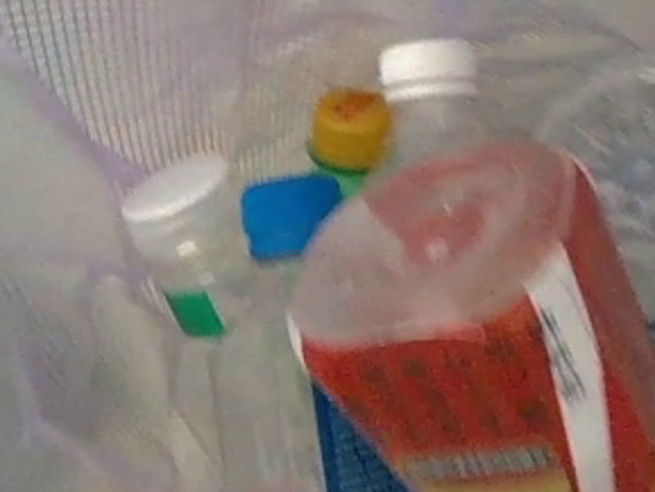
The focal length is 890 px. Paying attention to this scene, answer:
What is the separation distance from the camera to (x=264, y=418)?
27.6 cm

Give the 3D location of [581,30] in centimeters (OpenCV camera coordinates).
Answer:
(7.6, -6.4, 26.2)

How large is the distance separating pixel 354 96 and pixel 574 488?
0.571 feet

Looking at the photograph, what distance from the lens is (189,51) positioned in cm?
27.3

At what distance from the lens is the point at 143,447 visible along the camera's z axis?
0.295m

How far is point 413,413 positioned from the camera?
185 millimetres

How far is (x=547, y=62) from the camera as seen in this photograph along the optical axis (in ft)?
0.927

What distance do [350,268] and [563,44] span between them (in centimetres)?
12.5

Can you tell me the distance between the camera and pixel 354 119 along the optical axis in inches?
12.38

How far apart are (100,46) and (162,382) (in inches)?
4.61

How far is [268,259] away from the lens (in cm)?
26.4

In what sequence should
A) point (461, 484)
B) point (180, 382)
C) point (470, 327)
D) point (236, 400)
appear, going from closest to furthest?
point (470, 327)
point (461, 484)
point (236, 400)
point (180, 382)

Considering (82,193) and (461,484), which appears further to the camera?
(82,193)

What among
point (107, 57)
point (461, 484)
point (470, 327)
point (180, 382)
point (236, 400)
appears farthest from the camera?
point (180, 382)

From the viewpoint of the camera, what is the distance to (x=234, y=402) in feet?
0.927

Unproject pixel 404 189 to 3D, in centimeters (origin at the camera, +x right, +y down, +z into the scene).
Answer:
(1.8, -1.3, 20.5)

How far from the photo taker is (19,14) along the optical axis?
23.4 centimetres

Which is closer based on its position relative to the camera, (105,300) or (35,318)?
(35,318)

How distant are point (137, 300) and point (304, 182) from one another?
0.252 ft

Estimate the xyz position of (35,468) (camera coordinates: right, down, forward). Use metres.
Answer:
(-0.083, 0.064, 0.259)

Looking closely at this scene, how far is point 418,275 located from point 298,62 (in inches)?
5.51

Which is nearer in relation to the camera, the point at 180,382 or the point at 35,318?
the point at 35,318

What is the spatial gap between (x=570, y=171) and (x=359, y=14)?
120 millimetres
